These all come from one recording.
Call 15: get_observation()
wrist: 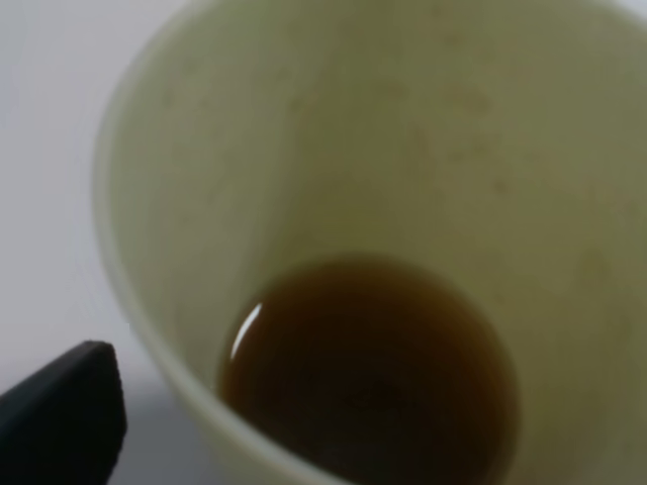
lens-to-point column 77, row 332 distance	176 millimetres.
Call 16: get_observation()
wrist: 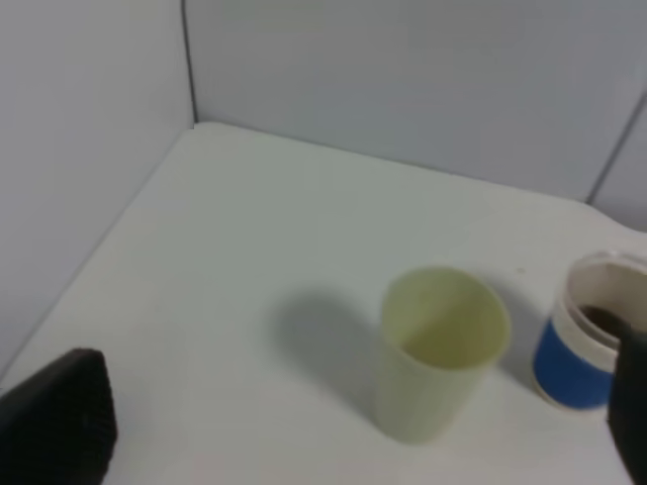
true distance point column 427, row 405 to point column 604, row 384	112 millimetres.
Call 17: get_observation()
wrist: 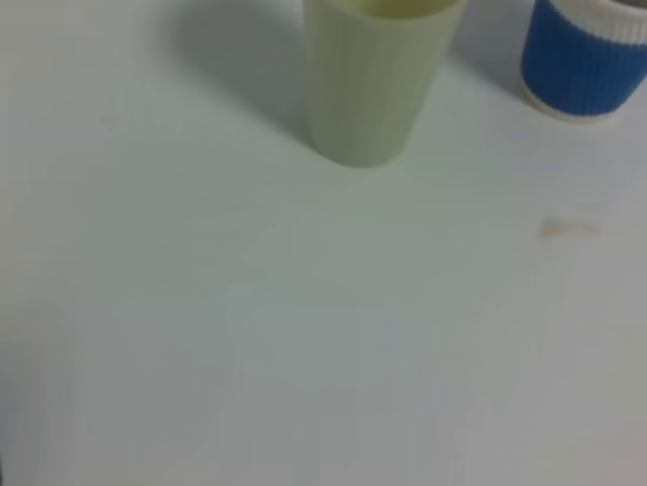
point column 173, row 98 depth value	444 millimetres.
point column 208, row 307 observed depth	377 millimetres.
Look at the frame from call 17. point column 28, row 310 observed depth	368 millimetres.
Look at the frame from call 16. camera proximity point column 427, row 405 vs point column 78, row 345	Point column 427, row 405.
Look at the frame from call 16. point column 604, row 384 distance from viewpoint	368 millimetres.
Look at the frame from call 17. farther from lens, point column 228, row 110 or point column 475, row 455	Point column 228, row 110.
